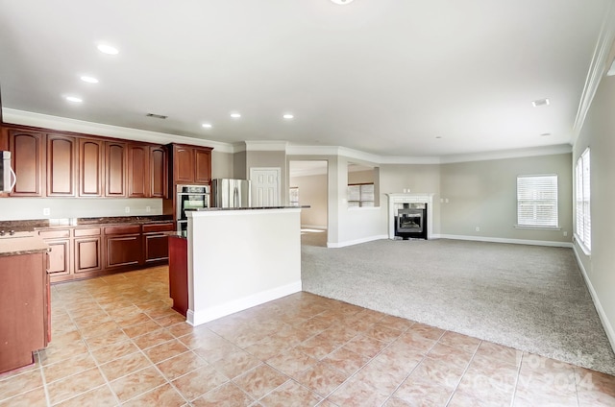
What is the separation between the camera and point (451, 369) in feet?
7.14

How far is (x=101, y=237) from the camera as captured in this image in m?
4.86

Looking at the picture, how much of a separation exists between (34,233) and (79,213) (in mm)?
1770

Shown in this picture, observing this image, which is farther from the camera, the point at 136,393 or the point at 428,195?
the point at 428,195

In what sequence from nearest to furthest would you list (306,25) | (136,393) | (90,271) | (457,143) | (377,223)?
(136,393)
(306,25)
(90,271)
(457,143)
(377,223)

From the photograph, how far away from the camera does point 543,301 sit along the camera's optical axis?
356 cm

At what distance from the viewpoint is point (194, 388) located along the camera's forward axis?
6.49 feet

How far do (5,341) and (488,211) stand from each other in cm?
983

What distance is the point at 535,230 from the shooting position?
312 inches

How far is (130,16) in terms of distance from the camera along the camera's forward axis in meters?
2.22

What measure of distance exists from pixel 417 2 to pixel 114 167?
5.24 metres

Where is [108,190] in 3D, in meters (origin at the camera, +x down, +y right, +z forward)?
(-0.22, -3.42, 5.14)

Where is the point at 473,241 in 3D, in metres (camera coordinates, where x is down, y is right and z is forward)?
(1.11, 4.83, 8.73)

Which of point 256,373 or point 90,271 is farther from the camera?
point 90,271

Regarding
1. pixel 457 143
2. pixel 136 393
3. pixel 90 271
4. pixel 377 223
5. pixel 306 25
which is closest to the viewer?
pixel 136 393

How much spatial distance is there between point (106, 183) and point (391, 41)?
4.99m

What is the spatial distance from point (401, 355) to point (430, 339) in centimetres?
44

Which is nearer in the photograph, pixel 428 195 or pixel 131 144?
pixel 131 144

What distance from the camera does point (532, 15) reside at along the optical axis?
2.22 metres

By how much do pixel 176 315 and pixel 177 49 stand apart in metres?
2.67

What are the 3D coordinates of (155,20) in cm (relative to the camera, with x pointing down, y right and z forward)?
(-139, -116, 227)

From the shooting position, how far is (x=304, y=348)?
8.18 ft

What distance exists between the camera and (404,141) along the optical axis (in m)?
6.95
